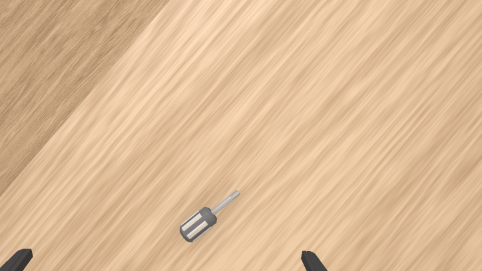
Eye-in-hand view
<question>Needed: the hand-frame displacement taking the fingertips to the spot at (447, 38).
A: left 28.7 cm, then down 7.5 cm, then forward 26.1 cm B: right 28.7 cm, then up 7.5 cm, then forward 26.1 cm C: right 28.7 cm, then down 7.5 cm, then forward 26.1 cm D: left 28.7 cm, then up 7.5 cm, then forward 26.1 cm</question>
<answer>B: right 28.7 cm, then up 7.5 cm, then forward 26.1 cm</answer>
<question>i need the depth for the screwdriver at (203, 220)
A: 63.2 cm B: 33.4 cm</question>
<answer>B: 33.4 cm</answer>
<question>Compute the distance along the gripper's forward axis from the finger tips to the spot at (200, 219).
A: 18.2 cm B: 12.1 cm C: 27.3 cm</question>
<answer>A: 18.2 cm</answer>
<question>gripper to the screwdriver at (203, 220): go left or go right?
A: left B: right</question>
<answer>B: right</answer>
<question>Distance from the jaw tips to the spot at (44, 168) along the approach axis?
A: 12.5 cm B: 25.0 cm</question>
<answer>B: 25.0 cm</answer>
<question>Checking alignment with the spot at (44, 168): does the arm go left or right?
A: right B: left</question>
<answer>B: left</answer>
